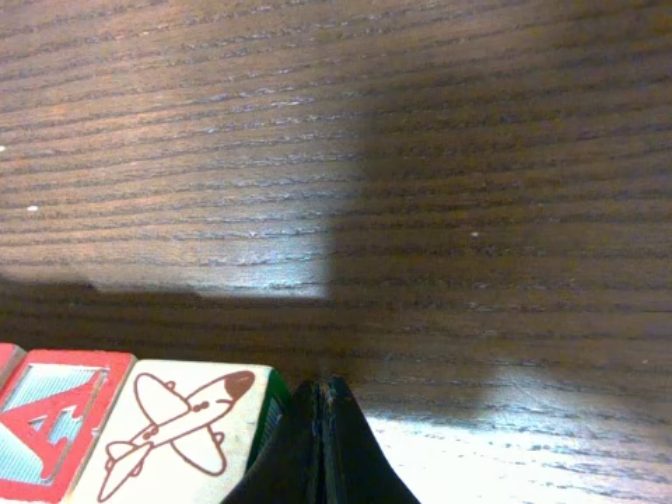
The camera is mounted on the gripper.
- how far away is pixel [122, 440] from pixel [350, 440]
Use metres. Roughly is fine. Return JSON.
- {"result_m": 0.05}
- Give me the range from the camera to pixel [465, 483]. Use metres. Roughly is fine. Return JSON.
- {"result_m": 0.10}
- From the camera, how far is pixel [122, 440] (metres)? Roughly is fine. Return JSON.
- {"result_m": 0.08}
- How much distance separates the camera from pixel [469, 339] (metres)? Roughly is fine. Return JSON.
- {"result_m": 0.09}
